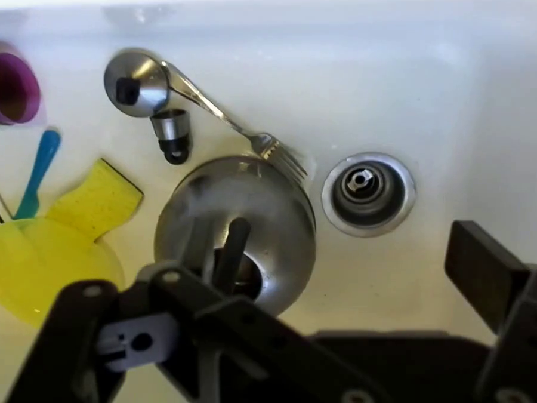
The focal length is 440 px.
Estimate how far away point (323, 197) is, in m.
0.533
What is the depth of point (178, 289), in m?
0.109
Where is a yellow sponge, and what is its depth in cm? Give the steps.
Pixel: (96, 208)
Edges: (77, 187), (115, 226)
Apparent size = √((115 − 77)² + (226 − 187)²) = 54 px
Actual size ≈ 6.7 cm
Distance from the camera = focal length × actual size / apparent size = 440 × 6.7 / 54 = 54.6 cm
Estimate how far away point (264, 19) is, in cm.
45.5
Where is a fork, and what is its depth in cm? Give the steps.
Pixel: (268, 147)
Edges: (165, 72), (306, 175)
Apparent size = √((306 − 165)² + (175 − 72)²) = 175 px
Actual size ≈ 20.2 cm
Distance from the camera = focal length × actual size / apparent size = 440 × 20.2 / 175 = 50.8 cm
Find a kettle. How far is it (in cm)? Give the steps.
Pixel: (236, 190)
Edges: (173, 193), (314, 258)
Apparent size = √((314 − 173)² + (258 − 193)²) = 155 px
Actual size ≈ 16.9 cm
Distance from the camera = focal length × actual size / apparent size = 440 × 16.9 / 155 = 48.0 cm
